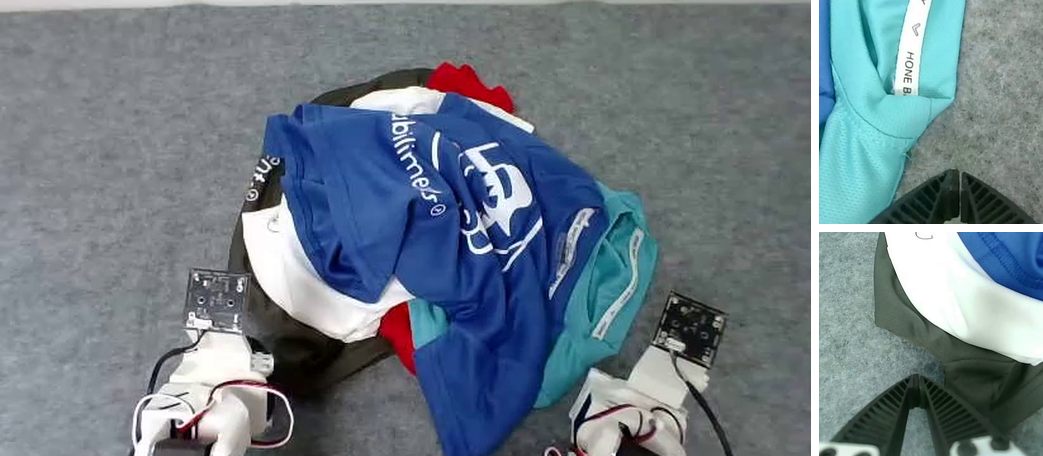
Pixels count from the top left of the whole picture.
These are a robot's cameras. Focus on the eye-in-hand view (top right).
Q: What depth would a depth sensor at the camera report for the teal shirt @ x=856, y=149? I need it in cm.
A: Roughly 14 cm from the viewpoint.
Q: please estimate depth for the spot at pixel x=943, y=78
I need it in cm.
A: Estimated at 14 cm.
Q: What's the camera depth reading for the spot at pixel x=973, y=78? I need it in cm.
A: Estimated at 14 cm.
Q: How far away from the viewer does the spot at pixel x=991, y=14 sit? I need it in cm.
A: Maybe 15 cm.
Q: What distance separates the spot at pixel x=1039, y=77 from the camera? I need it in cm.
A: The camera is 14 cm from the spot at pixel x=1039, y=77.
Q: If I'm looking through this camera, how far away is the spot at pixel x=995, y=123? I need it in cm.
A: About 14 cm from the camera.
